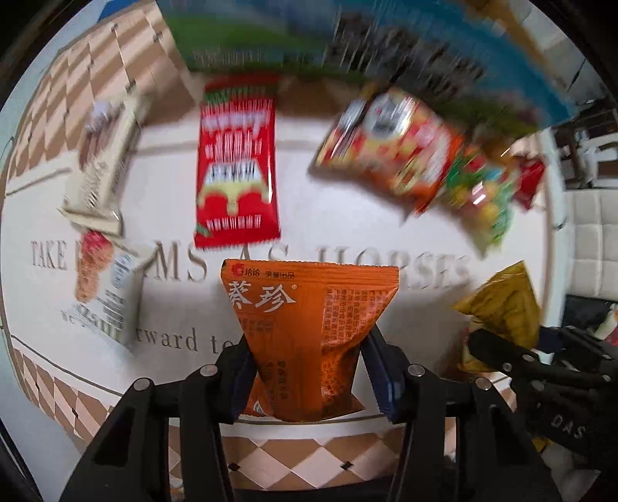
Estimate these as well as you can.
What's the camera's distance to the point at (331, 128), in cm? Number only.
17.7
Depth reading at the point at (137, 331), in cm? Number only.
16.1
What's the distance from my viewpoint to the point at (192, 316), in cm? Number only.
16.7
Does the point at (236, 160) lie beyond 37 centimeters of the camera? True or false?
false
Looking at this photo, what's the depth of the point at (277, 167), in cm? Number only.
17.3
Quick one: depth of the point at (125, 307), in cm? Number only.
15.7
